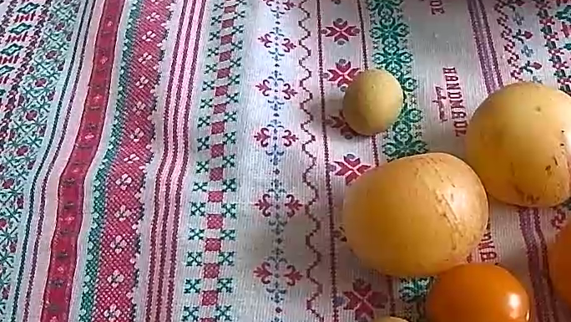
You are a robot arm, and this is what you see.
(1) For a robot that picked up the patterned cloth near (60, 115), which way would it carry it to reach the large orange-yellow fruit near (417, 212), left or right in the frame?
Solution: Right.
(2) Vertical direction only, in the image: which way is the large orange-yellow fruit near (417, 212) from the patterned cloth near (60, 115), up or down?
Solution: Down.
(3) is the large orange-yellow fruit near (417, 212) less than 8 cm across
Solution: Yes.
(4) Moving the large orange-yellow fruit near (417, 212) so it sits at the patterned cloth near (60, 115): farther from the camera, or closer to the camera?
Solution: Farther.
